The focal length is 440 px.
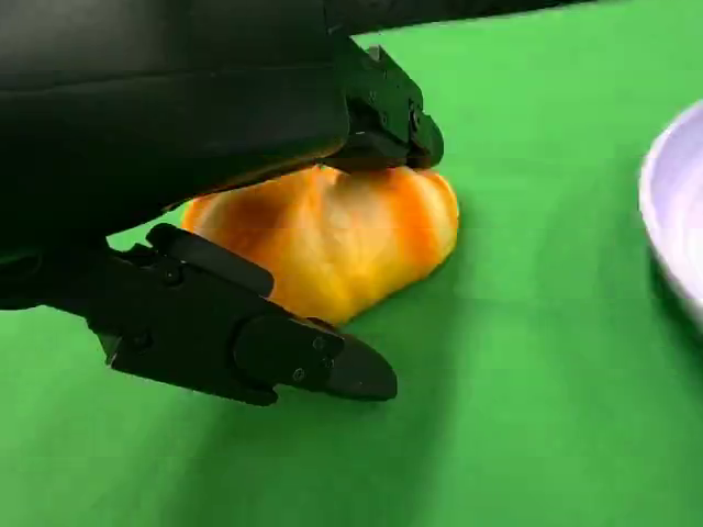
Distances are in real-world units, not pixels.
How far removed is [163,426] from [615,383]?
14.4 centimetres

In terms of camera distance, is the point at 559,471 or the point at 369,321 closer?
the point at 559,471

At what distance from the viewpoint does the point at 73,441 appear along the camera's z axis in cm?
15.6

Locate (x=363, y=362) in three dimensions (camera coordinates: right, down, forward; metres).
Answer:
(0.002, 0.027, 0.118)

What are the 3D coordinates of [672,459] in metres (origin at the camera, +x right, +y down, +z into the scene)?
(0.074, 0.046, 0.100)

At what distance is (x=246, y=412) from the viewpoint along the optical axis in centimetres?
14.4

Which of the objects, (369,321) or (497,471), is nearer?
(497,471)

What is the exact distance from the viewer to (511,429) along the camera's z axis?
4.53 inches

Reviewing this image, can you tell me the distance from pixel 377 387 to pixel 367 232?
50mm

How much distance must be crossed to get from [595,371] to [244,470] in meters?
0.11

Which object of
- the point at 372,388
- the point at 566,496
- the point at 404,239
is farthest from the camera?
the point at 404,239

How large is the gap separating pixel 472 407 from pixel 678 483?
48mm

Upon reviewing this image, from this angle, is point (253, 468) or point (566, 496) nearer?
point (566, 496)

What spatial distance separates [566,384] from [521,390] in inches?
0.48

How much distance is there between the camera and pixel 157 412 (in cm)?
15.5

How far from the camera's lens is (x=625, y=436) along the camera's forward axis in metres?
0.11

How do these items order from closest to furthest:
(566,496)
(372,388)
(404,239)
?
1. (566,496)
2. (372,388)
3. (404,239)

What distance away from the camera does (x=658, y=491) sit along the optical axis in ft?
0.32

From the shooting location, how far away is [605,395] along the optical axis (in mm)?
115

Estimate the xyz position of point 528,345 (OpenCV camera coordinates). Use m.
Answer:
(0.052, 0.025, 0.132)

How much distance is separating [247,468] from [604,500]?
9.5cm

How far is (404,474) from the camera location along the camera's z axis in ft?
0.38

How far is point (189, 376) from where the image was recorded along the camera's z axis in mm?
85
